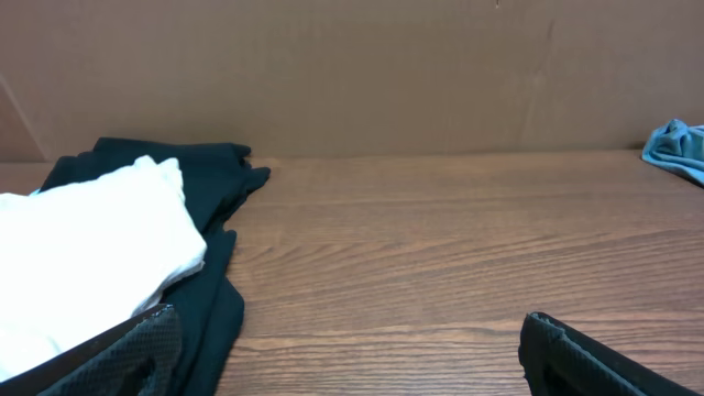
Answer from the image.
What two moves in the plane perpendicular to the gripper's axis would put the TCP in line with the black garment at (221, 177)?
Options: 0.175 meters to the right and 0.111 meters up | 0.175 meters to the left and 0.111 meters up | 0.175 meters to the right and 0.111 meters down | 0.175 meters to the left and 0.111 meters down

0.175 meters to the left and 0.111 meters down

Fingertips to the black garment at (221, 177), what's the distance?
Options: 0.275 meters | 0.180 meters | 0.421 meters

0.421 meters

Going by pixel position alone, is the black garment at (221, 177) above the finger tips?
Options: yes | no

yes

